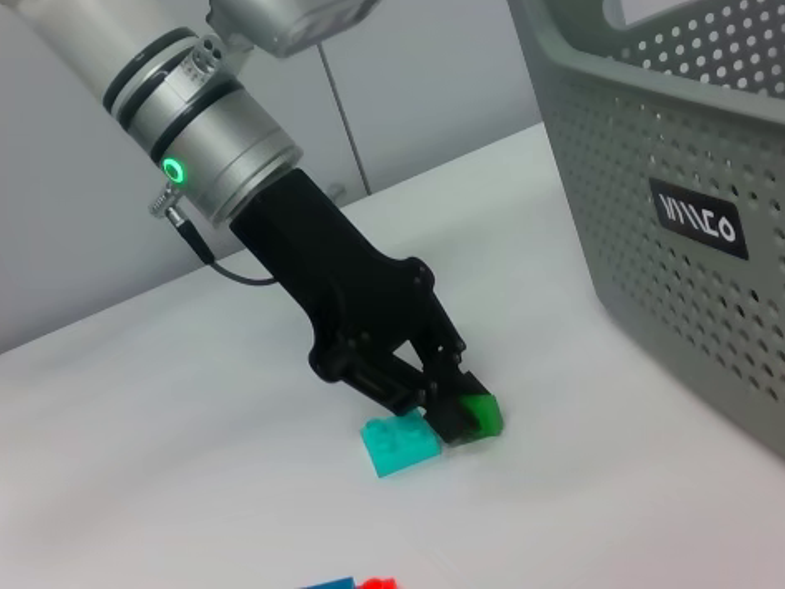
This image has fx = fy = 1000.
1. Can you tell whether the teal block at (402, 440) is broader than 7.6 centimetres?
nope
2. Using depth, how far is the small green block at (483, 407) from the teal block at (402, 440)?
4.2 centimetres
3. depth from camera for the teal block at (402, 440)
48.2 centimetres
